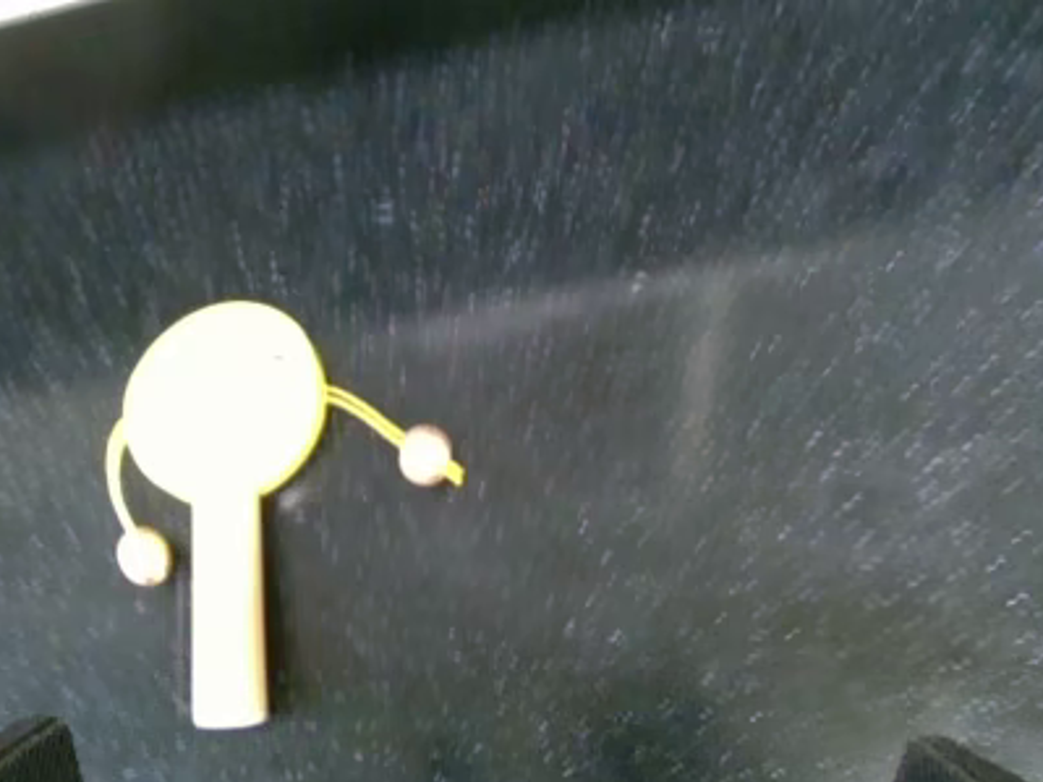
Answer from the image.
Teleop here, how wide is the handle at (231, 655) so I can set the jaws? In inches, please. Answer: 0.6 in
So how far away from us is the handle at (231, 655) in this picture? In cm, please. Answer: 17.8 cm
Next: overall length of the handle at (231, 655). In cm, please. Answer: 5.0 cm
